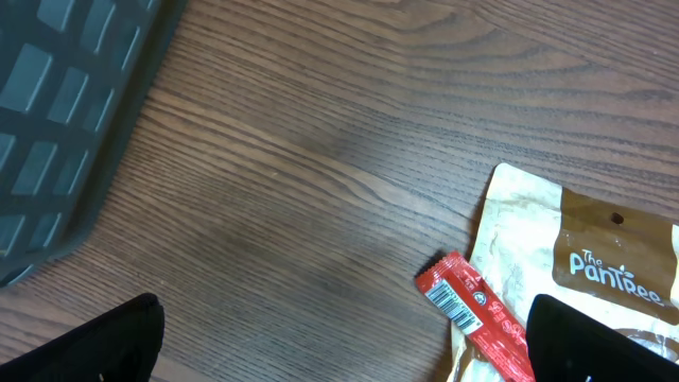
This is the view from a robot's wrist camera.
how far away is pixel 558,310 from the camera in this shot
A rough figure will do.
Roughly 8 centimetres
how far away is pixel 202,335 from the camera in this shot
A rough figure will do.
Roughly 22 centimetres
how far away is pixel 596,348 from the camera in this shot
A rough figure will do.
Roughly 7 centimetres
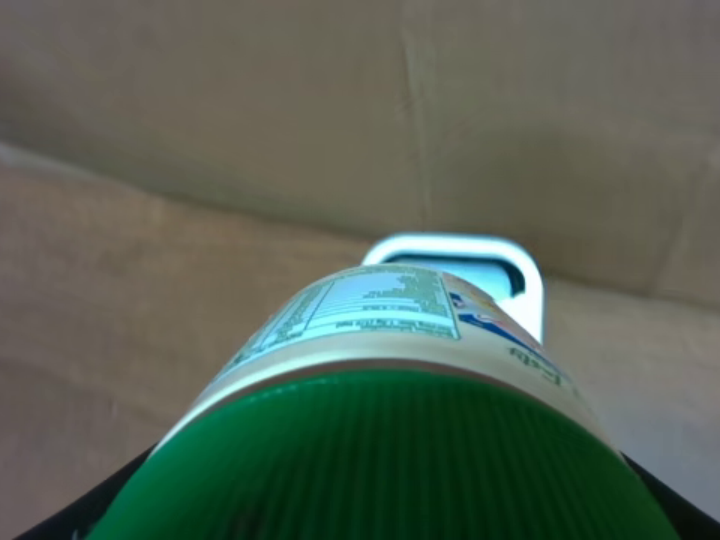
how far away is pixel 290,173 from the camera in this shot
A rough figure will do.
Roughly 34 centimetres
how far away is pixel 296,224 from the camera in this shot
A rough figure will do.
Roughly 39 centimetres
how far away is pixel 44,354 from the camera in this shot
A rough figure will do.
Roughly 36 centimetres
